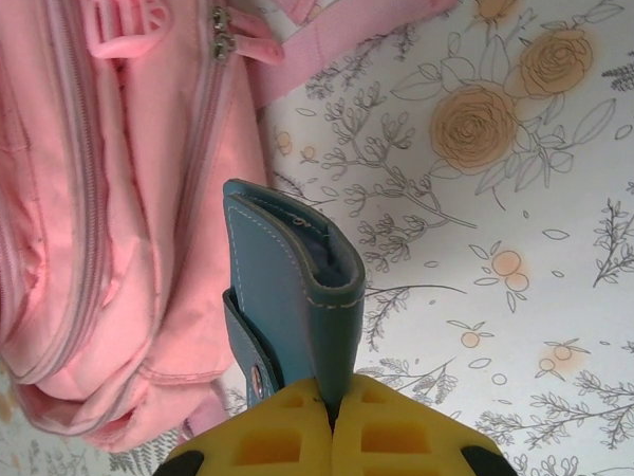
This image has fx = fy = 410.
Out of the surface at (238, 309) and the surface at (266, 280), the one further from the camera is the surface at (238, 309).
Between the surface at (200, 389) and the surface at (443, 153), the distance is 20.2 cm.
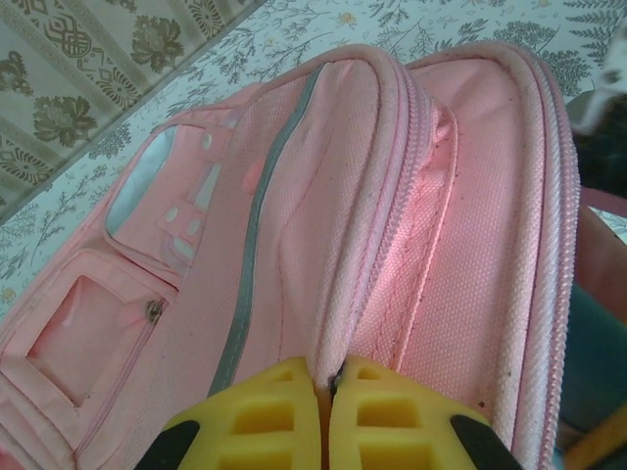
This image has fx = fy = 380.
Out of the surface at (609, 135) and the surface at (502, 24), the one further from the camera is the surface at (502, 24).
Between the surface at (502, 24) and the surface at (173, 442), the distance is 46.6 cm.
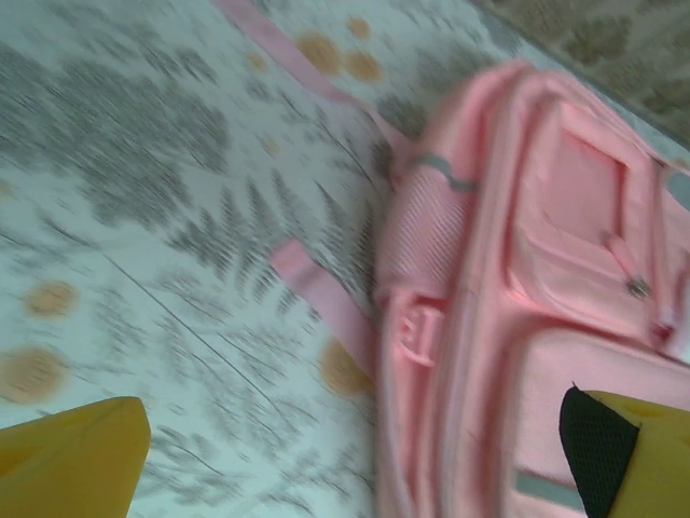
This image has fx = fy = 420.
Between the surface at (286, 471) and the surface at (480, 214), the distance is 19.5 cm.
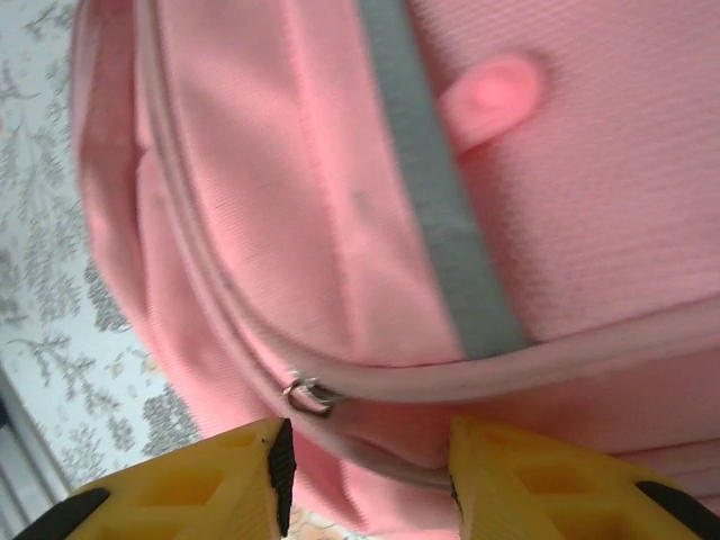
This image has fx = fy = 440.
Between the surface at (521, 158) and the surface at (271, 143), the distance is 5.3 cm.
